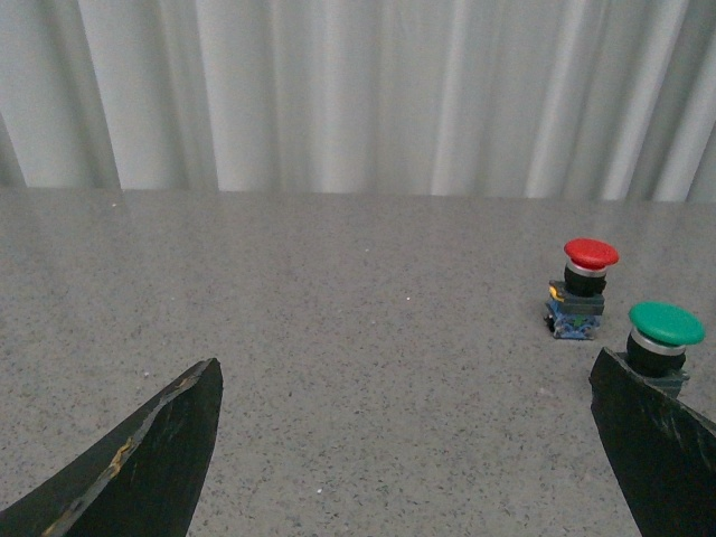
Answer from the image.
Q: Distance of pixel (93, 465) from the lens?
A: 6.6 centimeters.
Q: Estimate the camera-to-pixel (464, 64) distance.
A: 57.6 centimeters.
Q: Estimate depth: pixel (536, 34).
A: 56.7 centimeters.
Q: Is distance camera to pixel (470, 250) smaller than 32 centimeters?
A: No.
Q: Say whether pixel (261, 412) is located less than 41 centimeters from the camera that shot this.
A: Yes.
